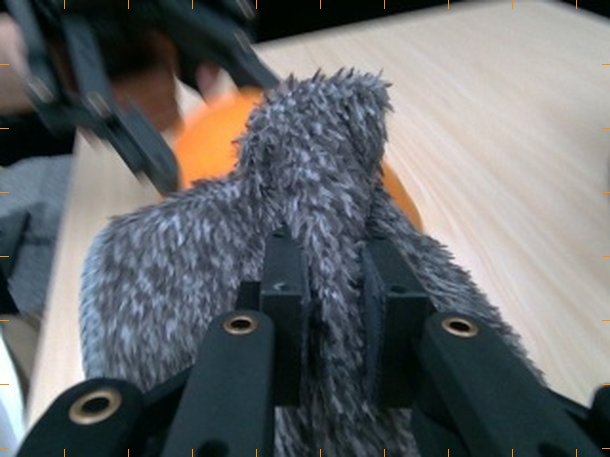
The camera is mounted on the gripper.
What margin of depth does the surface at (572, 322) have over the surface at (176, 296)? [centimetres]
About 13.2 centimeters.

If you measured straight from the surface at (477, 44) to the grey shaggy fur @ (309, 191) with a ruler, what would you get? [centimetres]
About 47.7 centimeters.

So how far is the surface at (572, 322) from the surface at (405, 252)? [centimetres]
About 17.5 centimeters.

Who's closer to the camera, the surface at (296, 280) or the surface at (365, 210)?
The surface at (296, 280).

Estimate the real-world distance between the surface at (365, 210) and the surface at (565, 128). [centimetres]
About 33.1 centimeters.

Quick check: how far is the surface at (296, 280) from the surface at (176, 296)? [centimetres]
About 3.1 centimeters.

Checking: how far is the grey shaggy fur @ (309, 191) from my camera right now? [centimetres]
About 9.2 centimeters.

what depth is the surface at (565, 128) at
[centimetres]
About 34.7 centimeters.

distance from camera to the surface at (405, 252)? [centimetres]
About 9.7 centimeters.

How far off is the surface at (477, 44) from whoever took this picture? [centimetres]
About 47.8 centimeters.

